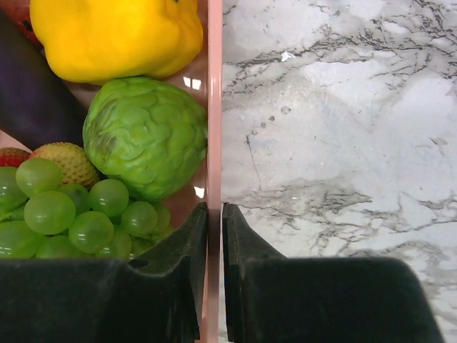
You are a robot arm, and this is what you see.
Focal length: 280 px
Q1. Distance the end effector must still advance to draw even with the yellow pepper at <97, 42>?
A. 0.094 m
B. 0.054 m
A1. B.

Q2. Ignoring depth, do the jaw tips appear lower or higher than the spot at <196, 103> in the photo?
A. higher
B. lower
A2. B.

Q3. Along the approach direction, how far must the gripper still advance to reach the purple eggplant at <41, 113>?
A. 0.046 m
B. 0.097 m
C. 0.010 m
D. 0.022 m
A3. A.

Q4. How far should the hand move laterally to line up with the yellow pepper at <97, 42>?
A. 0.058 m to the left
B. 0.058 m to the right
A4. A.

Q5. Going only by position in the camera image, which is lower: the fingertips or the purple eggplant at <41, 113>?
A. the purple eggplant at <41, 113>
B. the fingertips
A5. B.

